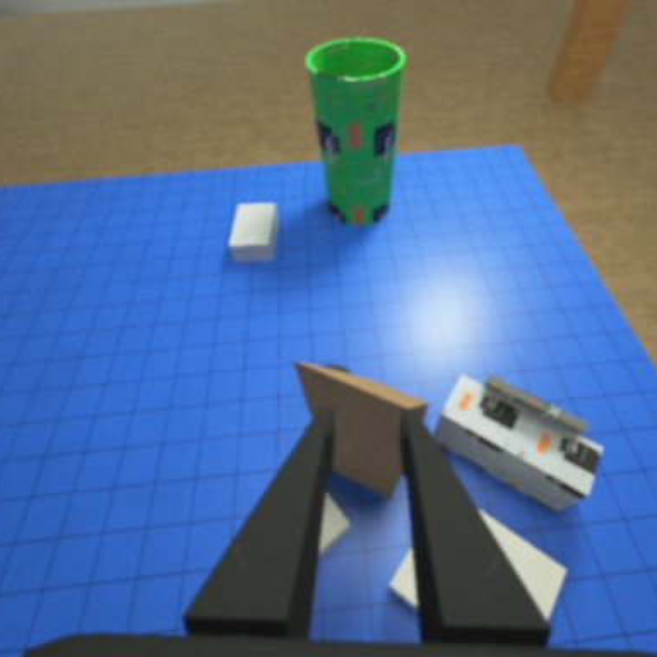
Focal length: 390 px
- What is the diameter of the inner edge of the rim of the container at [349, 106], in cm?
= 8.3
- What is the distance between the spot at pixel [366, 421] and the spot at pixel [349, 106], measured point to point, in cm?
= 29.3
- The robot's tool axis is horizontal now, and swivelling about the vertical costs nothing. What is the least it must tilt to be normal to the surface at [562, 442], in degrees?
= 90
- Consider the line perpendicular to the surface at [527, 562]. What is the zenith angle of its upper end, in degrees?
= 0
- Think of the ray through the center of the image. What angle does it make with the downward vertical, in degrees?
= 36
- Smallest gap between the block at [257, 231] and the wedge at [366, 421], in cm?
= 18.5
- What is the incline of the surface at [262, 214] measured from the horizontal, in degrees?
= 1
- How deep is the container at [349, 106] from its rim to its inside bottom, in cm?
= 15.7
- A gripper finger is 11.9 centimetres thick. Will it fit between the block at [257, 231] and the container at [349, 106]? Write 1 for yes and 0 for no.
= 0
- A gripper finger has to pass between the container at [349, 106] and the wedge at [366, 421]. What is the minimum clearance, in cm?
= 20.6
